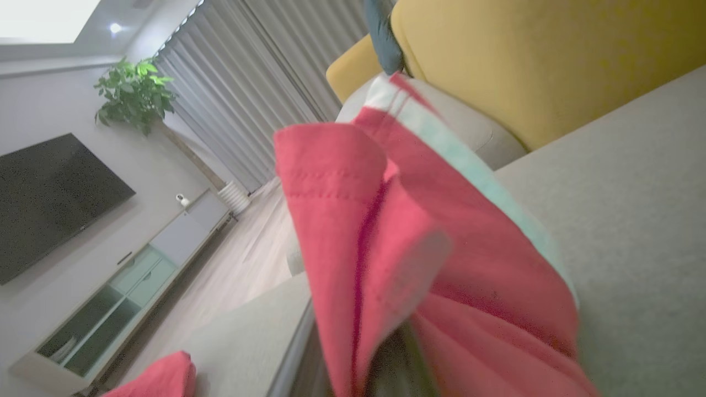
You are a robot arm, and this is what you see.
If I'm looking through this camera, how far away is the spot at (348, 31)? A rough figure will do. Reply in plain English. The camera sees the spot at (348, 31) at a depth of 3.1 metres.
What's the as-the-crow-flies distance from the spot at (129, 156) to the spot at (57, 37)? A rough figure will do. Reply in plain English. A string stretched from the spot at (129, 156) to the spot at (57, 37) would measure 1.2 metres.
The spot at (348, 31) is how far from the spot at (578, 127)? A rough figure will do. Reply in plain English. Straight-line distance, the spot at (578, 127) to the spot at (348, 31): 3.4 metres.
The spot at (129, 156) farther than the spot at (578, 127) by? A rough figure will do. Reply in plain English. Depth-wise, the spot at (129, 156) exceeds the spot at (578, 127) by 2.4 metres.
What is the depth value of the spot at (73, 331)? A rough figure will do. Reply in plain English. Along the camera's viewing axis, the spot at (73, 331) is 1.6 metres out.
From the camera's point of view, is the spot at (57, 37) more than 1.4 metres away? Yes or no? yes
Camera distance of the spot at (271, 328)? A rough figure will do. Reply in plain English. Measured from the camera, the spot at (271, 328) is 0.4 metres away.
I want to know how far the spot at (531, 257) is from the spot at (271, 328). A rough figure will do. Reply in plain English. The Euclidean distance from the spot at (531, 257) to the spot at (271, 328) measures 0.3 metres.
